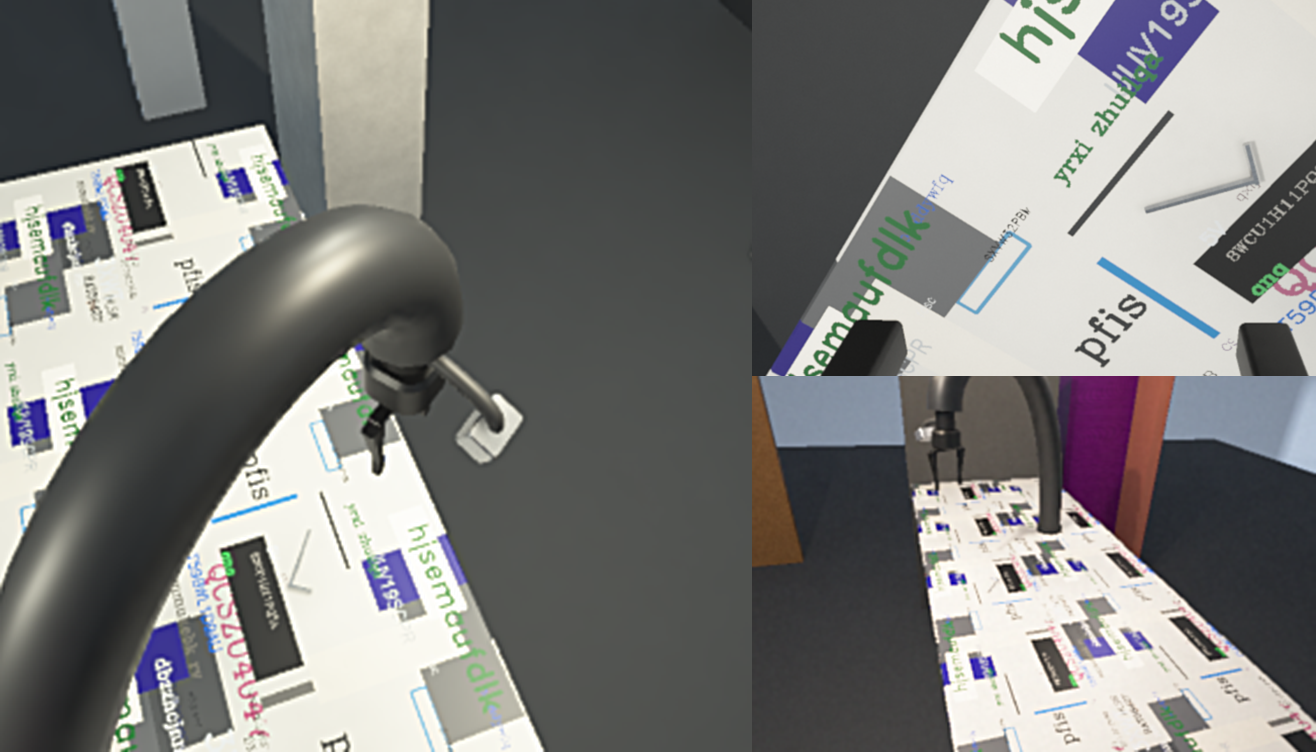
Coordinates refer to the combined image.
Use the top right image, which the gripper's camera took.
- the hex key @ [1215, 190] depth along approach from fingertips: 26 centimeters
- the hex key @ [1215, 190] L-R distance from jaws: Right by 7 centimeters
